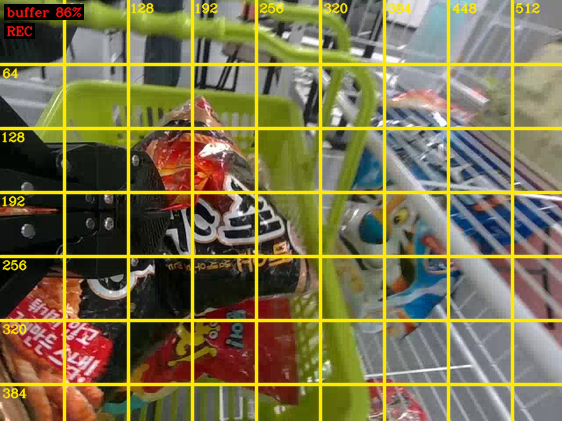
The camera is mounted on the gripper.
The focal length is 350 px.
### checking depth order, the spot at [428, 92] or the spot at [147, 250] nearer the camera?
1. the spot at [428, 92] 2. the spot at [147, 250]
2

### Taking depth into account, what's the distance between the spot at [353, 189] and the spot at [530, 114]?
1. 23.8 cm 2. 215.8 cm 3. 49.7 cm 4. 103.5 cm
1

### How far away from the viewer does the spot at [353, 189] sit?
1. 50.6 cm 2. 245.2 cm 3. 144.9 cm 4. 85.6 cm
1

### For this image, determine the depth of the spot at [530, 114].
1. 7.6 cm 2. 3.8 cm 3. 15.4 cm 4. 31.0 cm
4

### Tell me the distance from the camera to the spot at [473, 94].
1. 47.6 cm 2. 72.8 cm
1

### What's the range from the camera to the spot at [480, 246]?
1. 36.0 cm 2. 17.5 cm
1

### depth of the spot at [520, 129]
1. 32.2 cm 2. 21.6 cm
1

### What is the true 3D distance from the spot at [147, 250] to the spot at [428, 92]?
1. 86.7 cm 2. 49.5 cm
2

